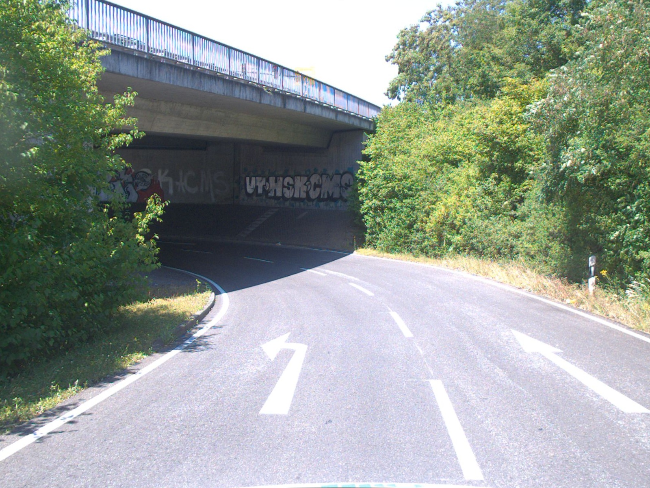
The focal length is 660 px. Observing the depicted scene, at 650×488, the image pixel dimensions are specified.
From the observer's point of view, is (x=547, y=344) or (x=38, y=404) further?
(x=547, y=344)

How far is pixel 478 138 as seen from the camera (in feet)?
80.8

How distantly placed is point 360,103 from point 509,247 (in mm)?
17556

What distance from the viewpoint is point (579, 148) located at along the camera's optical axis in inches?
522

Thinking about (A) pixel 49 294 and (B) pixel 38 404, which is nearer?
(B) pixel 38 404

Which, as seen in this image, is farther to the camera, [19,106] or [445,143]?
[445,143]

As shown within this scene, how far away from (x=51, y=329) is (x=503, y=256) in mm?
16303

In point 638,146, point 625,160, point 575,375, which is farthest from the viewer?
point 625,160

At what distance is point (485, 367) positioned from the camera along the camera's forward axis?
25.8ft

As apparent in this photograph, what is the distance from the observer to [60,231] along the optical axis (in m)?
9.01

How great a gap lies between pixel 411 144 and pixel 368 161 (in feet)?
24.0

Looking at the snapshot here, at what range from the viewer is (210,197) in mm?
46022

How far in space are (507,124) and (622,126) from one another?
11.9m

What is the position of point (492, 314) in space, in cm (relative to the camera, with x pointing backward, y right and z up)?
(-1251, 321, -128)

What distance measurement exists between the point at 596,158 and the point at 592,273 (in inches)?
121

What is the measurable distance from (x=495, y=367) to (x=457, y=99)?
31.8 metres

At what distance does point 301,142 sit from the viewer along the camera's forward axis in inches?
1381

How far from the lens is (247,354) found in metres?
8.87

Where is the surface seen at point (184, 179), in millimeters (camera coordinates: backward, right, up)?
(-46481, -9922, 4323)

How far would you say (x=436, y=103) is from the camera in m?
38.7

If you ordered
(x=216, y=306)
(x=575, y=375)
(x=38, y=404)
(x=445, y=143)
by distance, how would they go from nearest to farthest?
1. (x=38, y=404)
2. (x=575, y=375)
3. (x=216, y=306)
4. (x=445, y=143)

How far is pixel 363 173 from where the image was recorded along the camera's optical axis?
3228 cm

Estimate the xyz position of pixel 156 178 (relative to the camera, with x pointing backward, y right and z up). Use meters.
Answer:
(-46.94, -12.02, 4.42)
